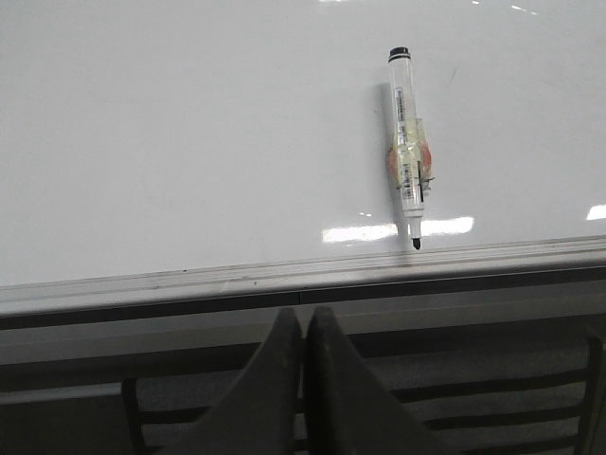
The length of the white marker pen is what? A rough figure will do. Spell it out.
Five inches.

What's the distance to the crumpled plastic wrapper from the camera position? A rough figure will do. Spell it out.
Twelve inches.

